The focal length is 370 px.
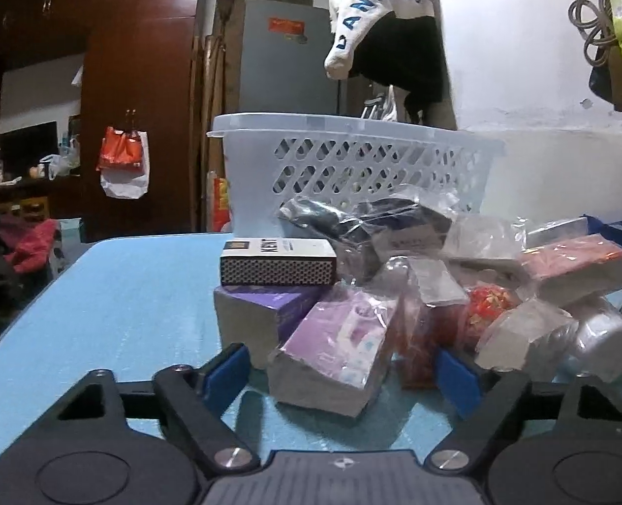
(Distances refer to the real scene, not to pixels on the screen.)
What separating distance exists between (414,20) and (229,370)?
5.149ft

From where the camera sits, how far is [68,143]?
2311mm

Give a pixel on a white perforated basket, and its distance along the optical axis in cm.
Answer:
(360,158), 29.5 cm

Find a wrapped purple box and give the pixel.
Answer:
[336,350]

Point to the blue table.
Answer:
(119, 311)

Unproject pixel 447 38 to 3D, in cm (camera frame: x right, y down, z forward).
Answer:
(53.6, -88.7, 124.2)

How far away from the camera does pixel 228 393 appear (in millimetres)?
122

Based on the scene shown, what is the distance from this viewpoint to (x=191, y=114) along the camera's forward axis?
7.290 feet

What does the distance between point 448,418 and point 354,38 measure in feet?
4.196

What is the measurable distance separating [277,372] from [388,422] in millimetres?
52

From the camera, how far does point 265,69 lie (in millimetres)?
2496

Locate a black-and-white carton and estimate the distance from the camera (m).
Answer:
(277, 264), 0.180 m

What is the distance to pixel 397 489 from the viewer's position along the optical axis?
0.157 ft

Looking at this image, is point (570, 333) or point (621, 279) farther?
point (621, 279)

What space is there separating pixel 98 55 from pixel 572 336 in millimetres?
2737

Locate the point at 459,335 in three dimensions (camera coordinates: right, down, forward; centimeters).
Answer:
(6.5, 3.6, 15.0)

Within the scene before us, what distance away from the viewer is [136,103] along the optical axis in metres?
2.072

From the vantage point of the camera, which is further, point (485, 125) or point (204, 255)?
point (485, 125)

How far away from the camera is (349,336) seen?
0.152 metres

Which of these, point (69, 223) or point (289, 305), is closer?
point (289, 305)

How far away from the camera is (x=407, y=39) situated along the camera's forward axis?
1244 millimetres
